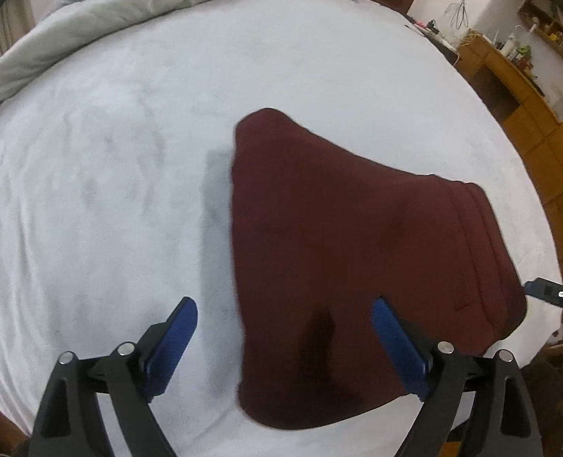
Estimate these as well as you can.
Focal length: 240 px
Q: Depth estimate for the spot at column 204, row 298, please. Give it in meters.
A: 0.162 meters
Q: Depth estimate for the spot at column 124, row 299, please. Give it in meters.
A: 0.146 meters
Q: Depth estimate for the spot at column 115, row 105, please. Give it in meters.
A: 0.226 meters
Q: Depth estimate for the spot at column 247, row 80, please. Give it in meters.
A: 0.303 meters
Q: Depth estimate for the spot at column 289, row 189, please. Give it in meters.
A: 0.173 meters
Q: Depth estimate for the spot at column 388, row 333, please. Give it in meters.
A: 0.093 meters
